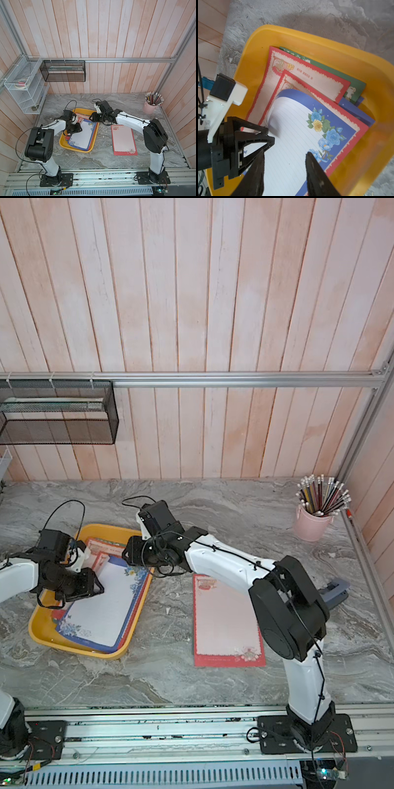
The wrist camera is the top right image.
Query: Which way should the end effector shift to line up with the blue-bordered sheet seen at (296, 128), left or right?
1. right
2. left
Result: 1
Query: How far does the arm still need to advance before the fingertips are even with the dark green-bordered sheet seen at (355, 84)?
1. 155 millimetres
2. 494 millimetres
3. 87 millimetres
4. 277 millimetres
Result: 3
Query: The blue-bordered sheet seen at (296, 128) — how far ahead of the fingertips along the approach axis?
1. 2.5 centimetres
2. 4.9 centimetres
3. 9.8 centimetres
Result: 3
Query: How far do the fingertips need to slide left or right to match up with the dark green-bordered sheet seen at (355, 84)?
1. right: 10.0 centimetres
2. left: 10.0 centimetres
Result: 1
